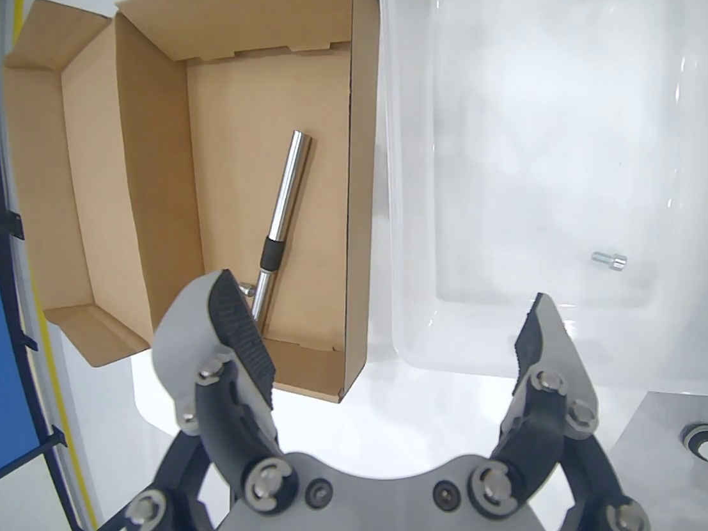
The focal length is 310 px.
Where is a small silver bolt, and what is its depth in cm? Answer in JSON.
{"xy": [609, 261], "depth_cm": 22.2}
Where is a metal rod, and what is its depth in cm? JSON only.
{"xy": [284, 217], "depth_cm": 29.4}
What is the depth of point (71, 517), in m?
1.845
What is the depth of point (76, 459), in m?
1.787
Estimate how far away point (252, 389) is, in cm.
8.7
